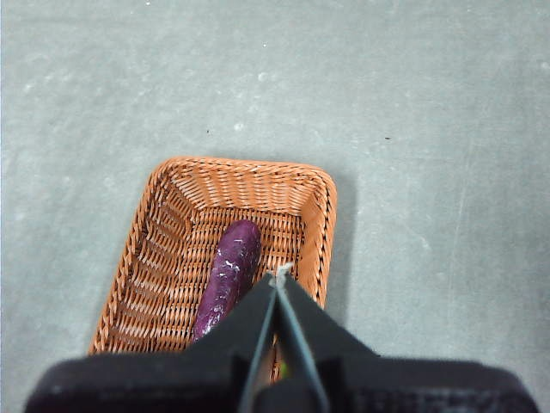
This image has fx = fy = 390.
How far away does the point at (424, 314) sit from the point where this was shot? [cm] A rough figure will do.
37 centimeters
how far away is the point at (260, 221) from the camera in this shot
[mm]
421 millimeters
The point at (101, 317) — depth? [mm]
341 millimeters
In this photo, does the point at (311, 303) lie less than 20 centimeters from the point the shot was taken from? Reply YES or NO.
YES
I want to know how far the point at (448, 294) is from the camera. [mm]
380 millimeters
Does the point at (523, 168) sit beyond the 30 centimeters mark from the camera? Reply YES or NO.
YES
